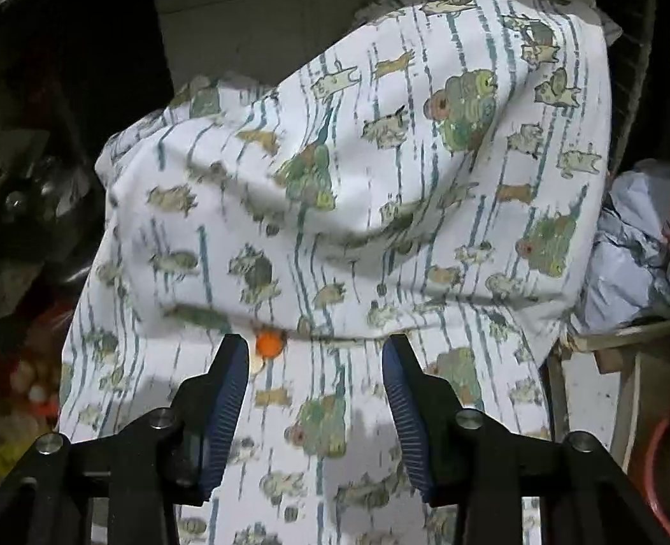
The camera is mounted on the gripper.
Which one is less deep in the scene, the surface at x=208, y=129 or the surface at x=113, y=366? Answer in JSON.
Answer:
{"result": "surface at x=208, y=129"}
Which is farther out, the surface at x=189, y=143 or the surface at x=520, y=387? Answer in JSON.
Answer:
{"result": "surface at x=520, y=387"}
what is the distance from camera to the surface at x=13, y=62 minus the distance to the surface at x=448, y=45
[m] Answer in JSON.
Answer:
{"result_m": 0.261}
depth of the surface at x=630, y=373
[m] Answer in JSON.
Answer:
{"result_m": 0.508}
